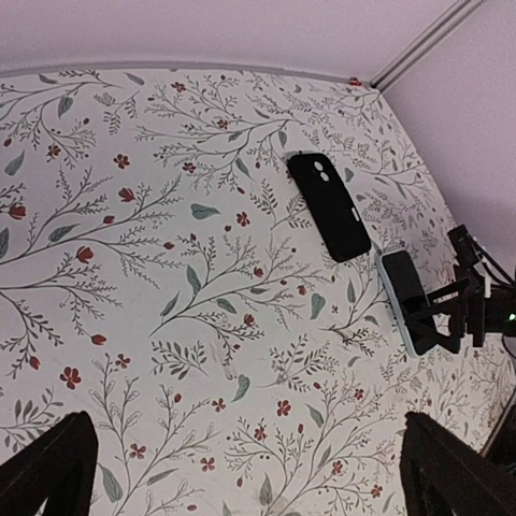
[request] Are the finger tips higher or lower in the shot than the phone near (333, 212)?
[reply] The finger tips are lower in the shot.
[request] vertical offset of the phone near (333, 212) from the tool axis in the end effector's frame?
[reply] Move 6.5 centimeters down.
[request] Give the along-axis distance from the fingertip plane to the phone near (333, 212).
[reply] It's 38.0 centimeters.
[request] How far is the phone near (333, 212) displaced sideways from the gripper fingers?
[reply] 11.1 centimeters right, approximately.
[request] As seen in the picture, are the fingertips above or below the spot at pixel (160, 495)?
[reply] The fingertips appear above the spot at pixel (160, 495) in the picture.
